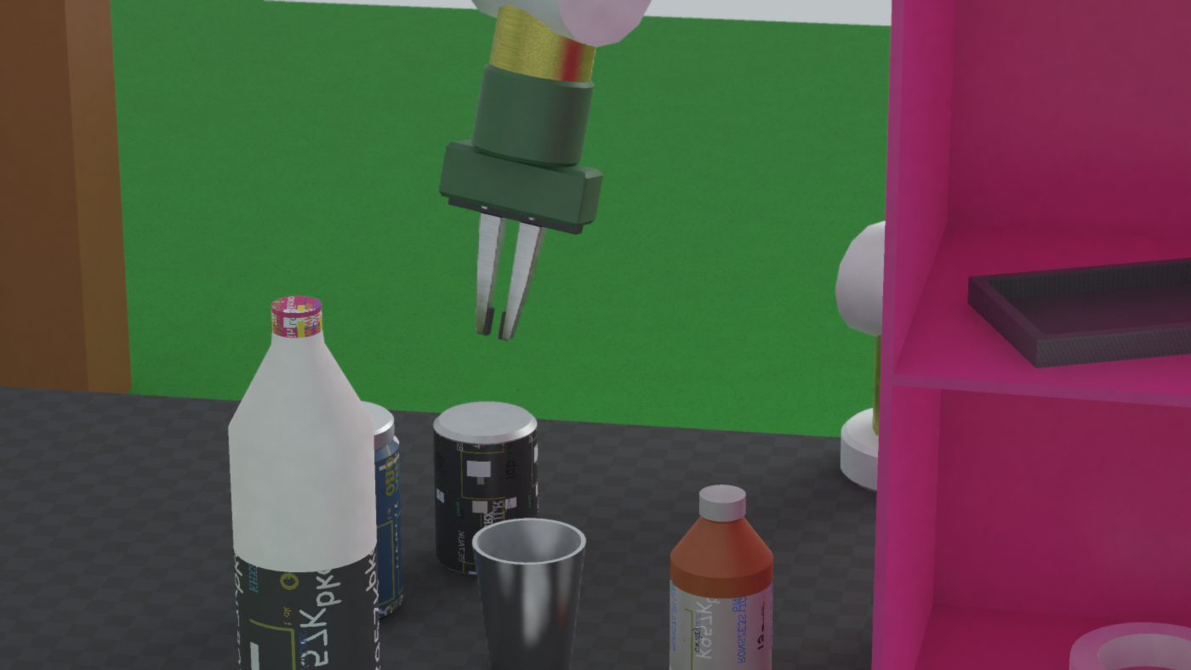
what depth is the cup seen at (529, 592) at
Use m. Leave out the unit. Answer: 2.11
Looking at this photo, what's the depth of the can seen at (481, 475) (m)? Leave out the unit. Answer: 2.28
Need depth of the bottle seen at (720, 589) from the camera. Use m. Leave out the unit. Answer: 2.07
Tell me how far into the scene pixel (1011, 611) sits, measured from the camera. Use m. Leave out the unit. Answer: 2.24
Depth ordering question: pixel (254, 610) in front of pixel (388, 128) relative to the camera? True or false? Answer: True.
